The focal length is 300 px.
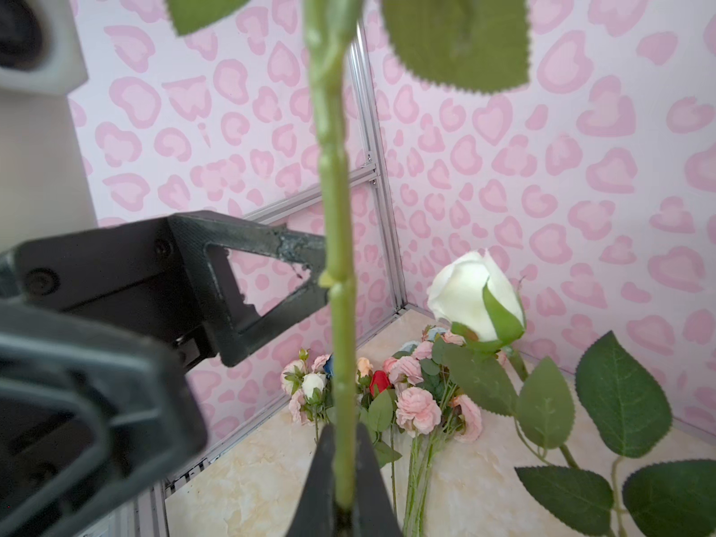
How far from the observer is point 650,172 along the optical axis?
431 millimetres

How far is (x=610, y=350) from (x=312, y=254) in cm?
21.6

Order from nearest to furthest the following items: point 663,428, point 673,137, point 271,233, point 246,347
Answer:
point 271,233
point 246,347
point 663,428
point 673,137

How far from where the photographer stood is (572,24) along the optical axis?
0.431 m

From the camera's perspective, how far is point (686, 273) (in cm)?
44.3

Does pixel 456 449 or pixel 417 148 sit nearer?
pixel 456 449

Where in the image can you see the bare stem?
[335, 223]

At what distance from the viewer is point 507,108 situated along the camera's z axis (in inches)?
20.84

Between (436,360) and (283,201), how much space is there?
44.8 cm

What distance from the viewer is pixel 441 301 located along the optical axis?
0.197 metres

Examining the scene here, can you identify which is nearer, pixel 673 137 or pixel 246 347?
pixel 246 347

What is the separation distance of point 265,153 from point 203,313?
1.866ft

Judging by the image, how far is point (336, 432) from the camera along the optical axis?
5.9cm

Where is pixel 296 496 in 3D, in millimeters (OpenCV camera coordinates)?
(-107, 371, 513)

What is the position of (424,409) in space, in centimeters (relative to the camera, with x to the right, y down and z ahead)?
(10.9, 22.0, 50.4)

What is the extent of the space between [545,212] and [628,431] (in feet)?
1.458

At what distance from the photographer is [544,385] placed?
0.564ft

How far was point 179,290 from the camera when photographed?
5.11 inches
